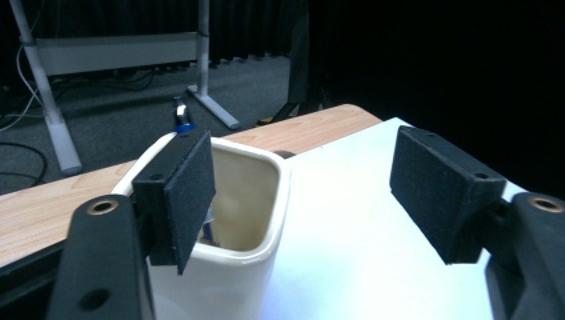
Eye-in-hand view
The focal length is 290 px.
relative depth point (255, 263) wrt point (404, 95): -91 centimetres
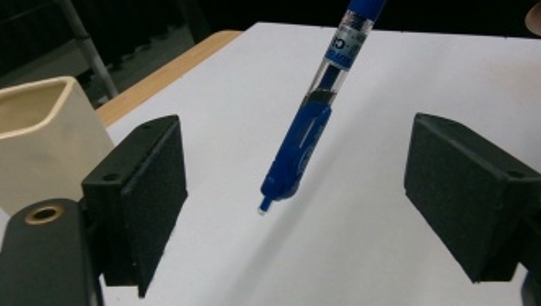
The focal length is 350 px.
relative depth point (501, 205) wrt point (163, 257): -19 centimetres
